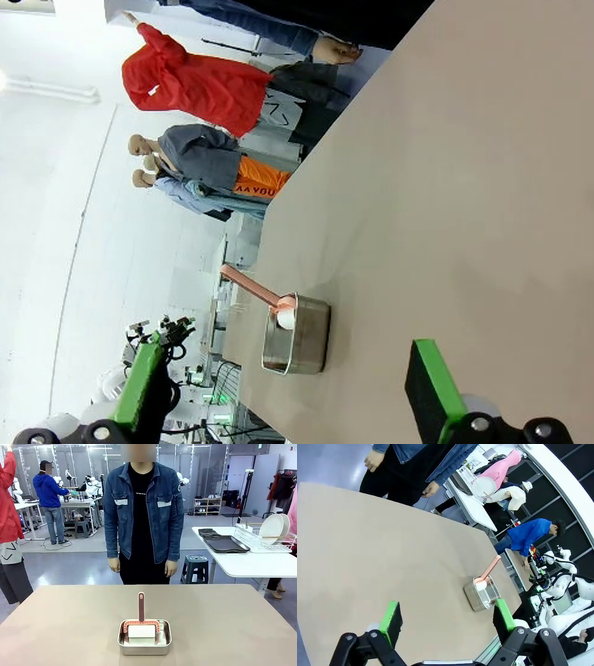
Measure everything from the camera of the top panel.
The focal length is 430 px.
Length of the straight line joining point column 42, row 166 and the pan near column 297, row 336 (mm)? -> 4636 millimeters
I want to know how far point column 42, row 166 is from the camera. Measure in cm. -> 418.9 centimeters
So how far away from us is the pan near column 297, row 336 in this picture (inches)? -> 23.2 inches
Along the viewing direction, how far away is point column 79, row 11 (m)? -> 3.363 meters
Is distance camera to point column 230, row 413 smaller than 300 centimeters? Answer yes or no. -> yes
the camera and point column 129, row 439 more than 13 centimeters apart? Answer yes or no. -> no
